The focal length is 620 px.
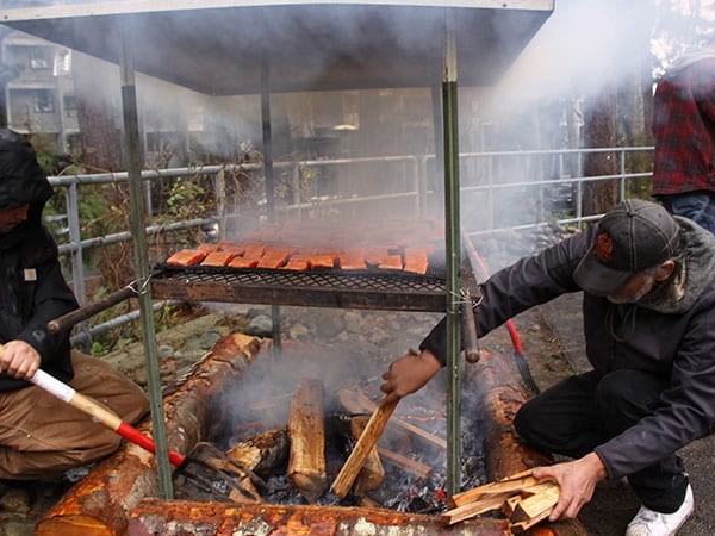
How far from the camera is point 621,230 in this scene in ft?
7.68

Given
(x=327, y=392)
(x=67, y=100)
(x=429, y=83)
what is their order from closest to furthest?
(x=327, y=392) → (x=429, y=83) → (x=67, y=100)

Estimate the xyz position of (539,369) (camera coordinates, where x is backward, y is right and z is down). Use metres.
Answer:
(-4.92, 1.43, 0.80)

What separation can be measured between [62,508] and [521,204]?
945 cm

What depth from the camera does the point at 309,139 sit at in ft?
25.8

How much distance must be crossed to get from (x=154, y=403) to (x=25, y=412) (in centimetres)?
59

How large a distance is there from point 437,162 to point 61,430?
2.96 metres

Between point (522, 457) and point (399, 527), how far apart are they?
824 millimetres

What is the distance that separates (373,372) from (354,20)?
2.44m

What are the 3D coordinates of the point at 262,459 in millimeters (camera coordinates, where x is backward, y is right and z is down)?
(-3068, -475, 956)

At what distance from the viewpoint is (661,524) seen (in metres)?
2.74

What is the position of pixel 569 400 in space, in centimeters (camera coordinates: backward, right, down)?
(-302, 101, 64)

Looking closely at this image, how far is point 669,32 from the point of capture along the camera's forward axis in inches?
624

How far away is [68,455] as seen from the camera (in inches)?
102

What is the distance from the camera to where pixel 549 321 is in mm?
6403

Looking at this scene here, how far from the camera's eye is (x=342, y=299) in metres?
2.44

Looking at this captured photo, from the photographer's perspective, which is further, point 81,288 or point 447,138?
point 81,288

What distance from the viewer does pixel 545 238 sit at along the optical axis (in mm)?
9940

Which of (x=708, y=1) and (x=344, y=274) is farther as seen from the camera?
(x=708, y=1)

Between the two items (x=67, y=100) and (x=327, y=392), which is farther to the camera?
(x=67, y=100)

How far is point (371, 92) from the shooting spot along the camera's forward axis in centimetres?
605

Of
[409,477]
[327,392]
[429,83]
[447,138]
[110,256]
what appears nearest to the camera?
[447,138]

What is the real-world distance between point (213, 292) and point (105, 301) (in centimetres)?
43
